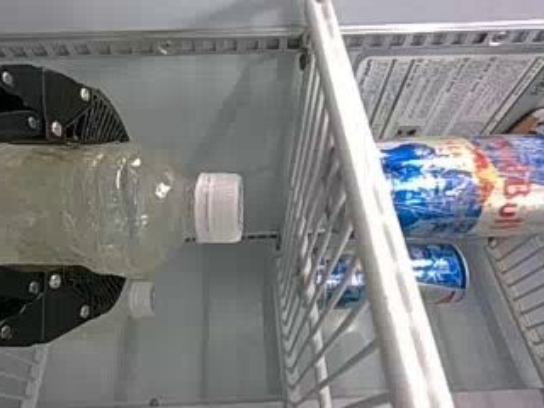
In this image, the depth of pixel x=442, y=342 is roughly 0.465 meters.
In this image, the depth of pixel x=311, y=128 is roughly 0.238 meters.
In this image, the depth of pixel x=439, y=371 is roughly 0.106 meters.
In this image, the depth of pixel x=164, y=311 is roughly 0.456 meters.
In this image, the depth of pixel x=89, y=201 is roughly 0.132 meters.
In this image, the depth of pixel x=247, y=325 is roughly 0.455 meters.
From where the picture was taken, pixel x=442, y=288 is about 0.309 meters away.
